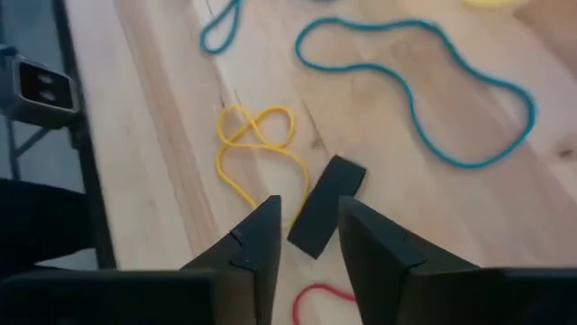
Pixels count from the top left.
Operator: What lateral offset do the fingertips have to make up to be aligned with the small black block? I need it in cm. Round it. Format: JSON Count right as positive.
Robot: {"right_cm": 1}
Operator: would 7 cm of forward travel leave the gripper short of the small black block
Format: JSON
Robot: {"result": false}
